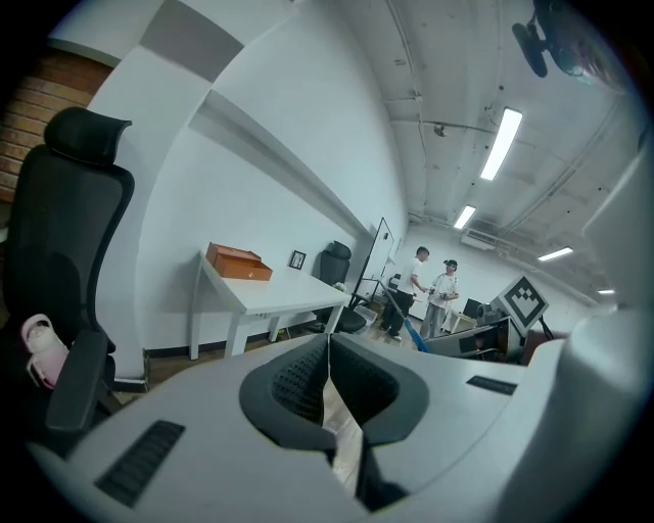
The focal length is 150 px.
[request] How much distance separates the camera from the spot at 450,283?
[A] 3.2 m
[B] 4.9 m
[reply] A
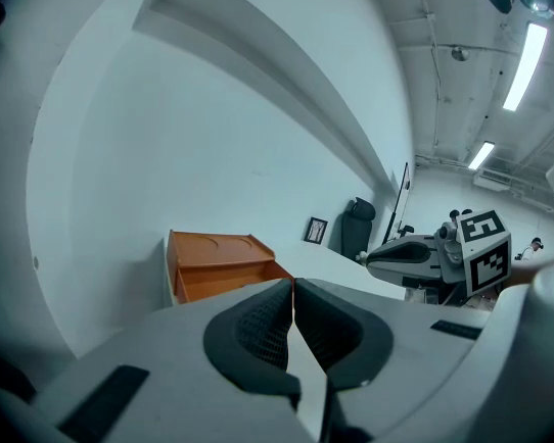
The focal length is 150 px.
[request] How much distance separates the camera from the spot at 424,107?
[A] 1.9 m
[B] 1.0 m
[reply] A
